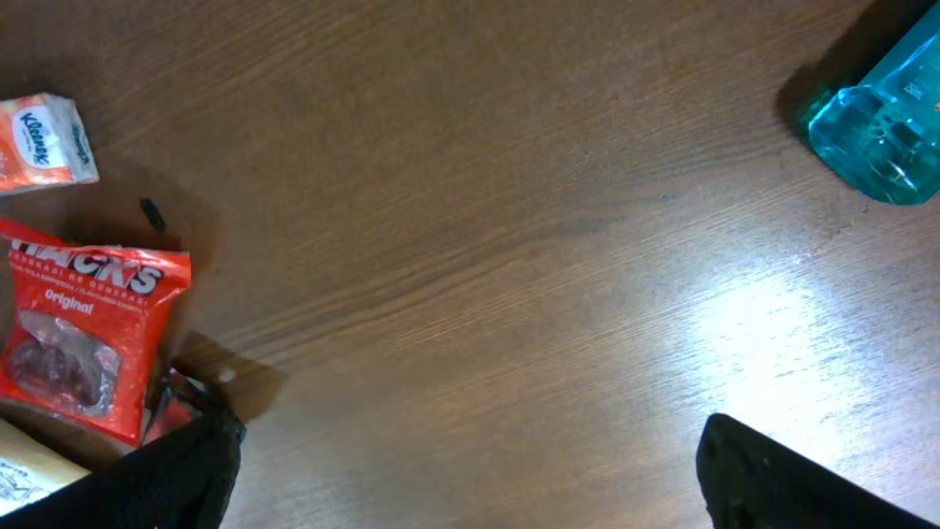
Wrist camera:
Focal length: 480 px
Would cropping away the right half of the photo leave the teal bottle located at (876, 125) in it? no
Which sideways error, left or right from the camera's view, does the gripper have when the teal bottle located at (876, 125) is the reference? left
